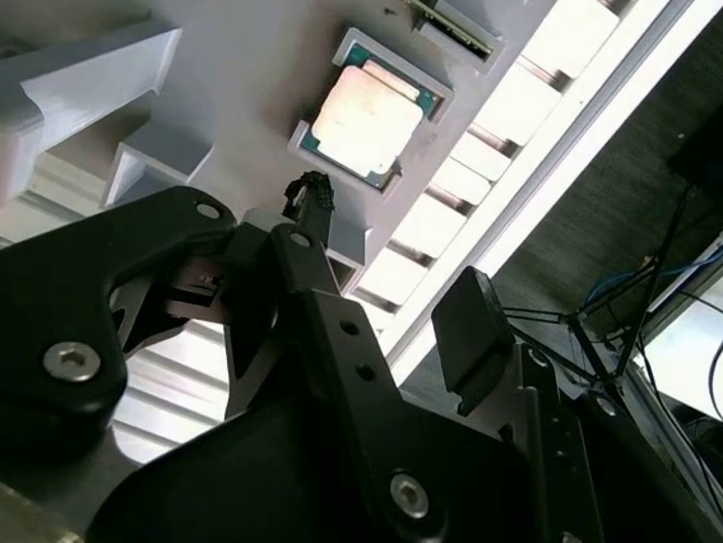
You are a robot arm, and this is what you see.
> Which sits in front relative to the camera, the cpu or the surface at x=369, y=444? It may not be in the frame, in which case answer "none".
Closer: the surface at x=369, y=444
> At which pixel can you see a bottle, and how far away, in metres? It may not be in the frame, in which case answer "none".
none
